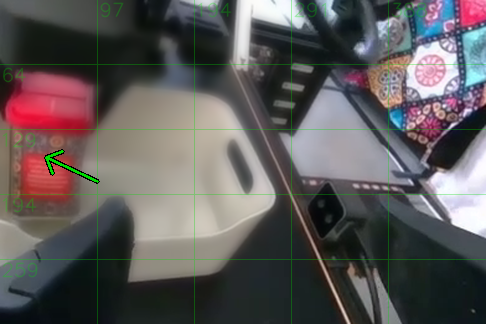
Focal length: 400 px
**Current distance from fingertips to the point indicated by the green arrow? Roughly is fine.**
177 millimetres

